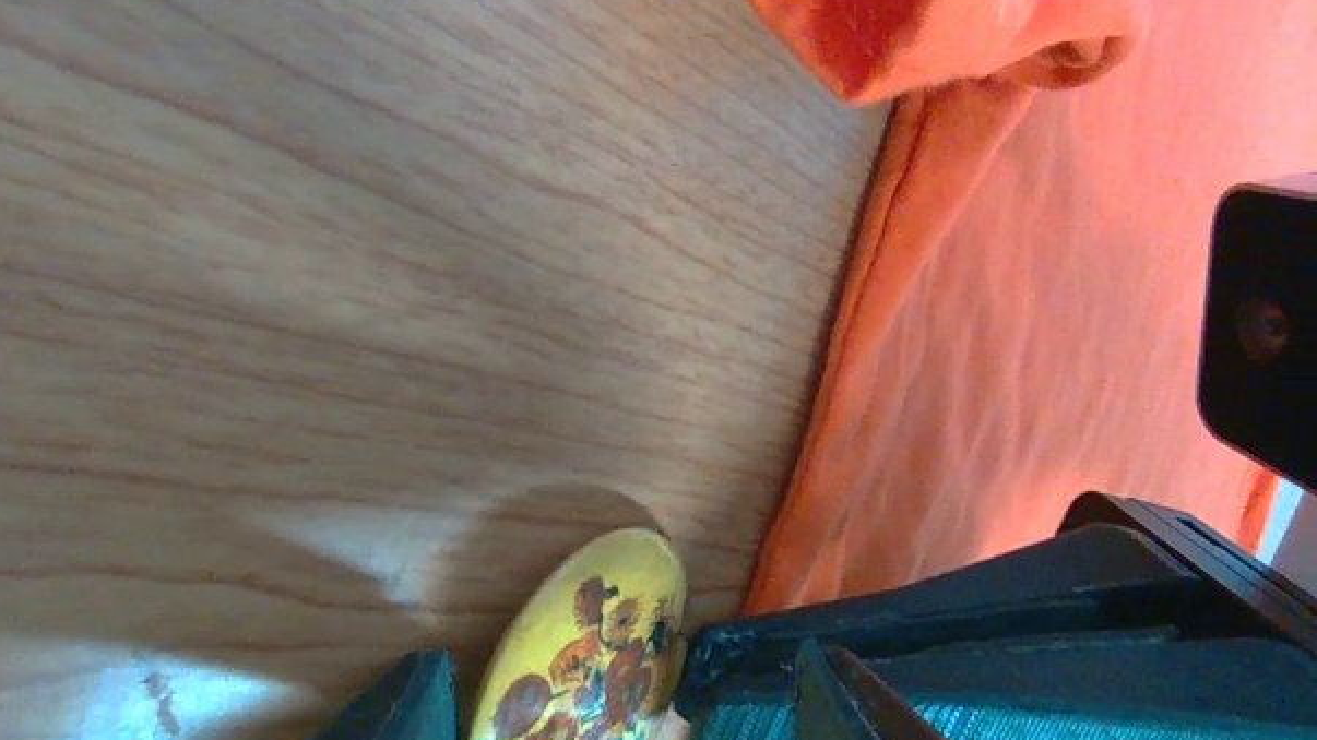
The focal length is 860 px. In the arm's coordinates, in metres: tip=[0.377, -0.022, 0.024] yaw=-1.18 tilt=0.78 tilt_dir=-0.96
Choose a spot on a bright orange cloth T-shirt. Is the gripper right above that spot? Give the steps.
Bright orange cloth T-shirt: at (1090, 33)
Going straight down, the gripper lands at: (571, 670)
Gap right in the picture ≈ 0.063 m
Gap up in the picture ≈ 0.072 m
Picture right, in the arm's axes = (cos(yaw), sin(yaw)) = (cos(-1.18), sin(-1.18)) = (0.381, -0.925)
Picture up, in the arm's axes = (-sin(yaw), cos(yaw)) = (0.925, 0.381)
Move = gap right × picture right + gap up × picture up = 0.063 × (0.381, -0.925) + 0.072 × (0.925, 0.381) = (0.091, -0.031) m
New position = tip + move = (0.377, -0.022) + (0.091, -0.031) = (0.468, -0.053) m
Distance to move = √(0.091² + (-0.031)²) = 0.096 m
Lined up (within 0.02 m)? 0.096 ≥ 0.02, so no
